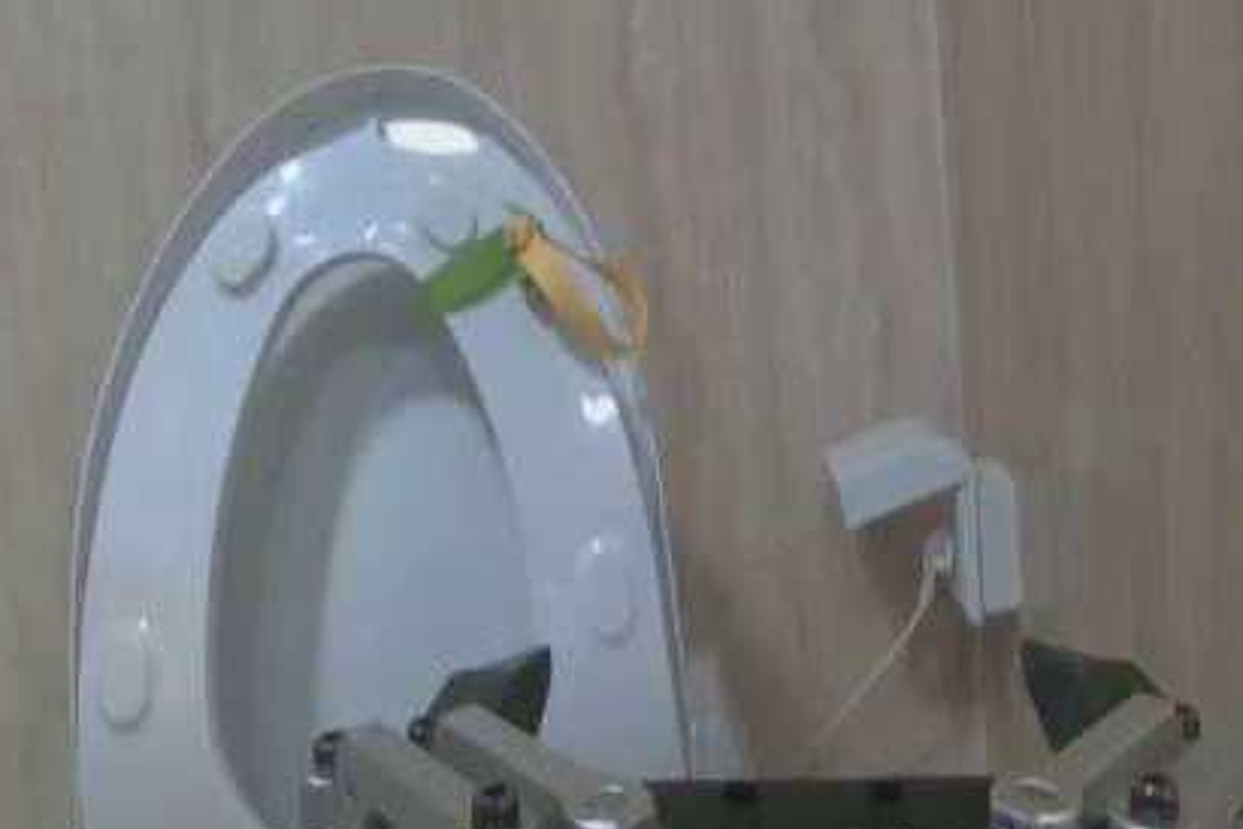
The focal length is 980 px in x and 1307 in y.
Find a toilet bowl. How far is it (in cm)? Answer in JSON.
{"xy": [352, 494], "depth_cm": 69.5}
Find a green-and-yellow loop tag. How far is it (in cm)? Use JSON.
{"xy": [512, 252], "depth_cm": 61.7}
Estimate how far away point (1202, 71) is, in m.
0.512
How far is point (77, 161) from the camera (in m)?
0.913
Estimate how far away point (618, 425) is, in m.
0.617
